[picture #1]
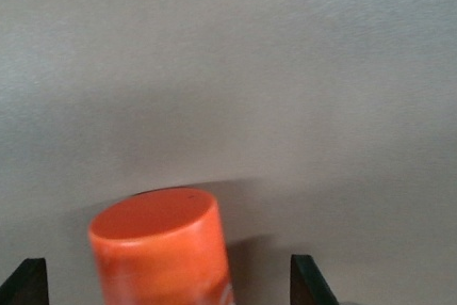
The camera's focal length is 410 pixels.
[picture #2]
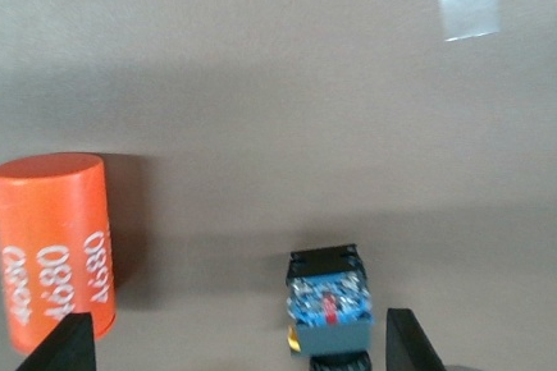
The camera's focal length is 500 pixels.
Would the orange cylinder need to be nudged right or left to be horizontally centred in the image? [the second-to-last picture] Right
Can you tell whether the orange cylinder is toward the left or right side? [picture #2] Left
